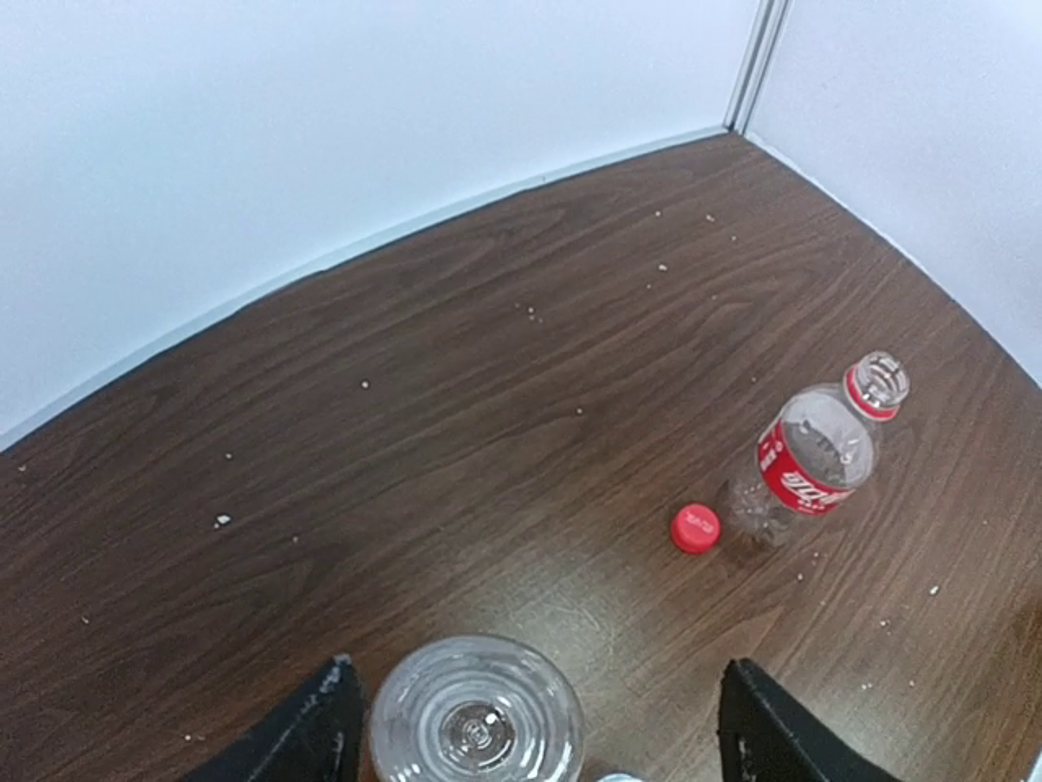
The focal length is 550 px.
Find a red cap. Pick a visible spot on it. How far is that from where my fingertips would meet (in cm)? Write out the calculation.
Where the fingertips would meet: at (541, 691), depth ≈ 9.3 cm
Red cap: at (696, 525), depth ≈ 32.6 cm
Ahead = object depth − fingertip depth = 32.6 − 9.3 = 23.3 cm
Right of the fingertips ≈ 9.9 cm
Down from the fingertips ≈ 2.0 cm
Straight-line distance = √(ahead² + right² + down²) = √(23.3² + 9.9² + 2.0²) = 25.4 cm
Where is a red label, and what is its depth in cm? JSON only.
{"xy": [793, 487], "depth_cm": 26.7}
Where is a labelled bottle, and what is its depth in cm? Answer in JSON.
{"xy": [816, 455], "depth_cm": 25.0}
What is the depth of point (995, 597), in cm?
31.5
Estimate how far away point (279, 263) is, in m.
0.433
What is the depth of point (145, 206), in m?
0.316
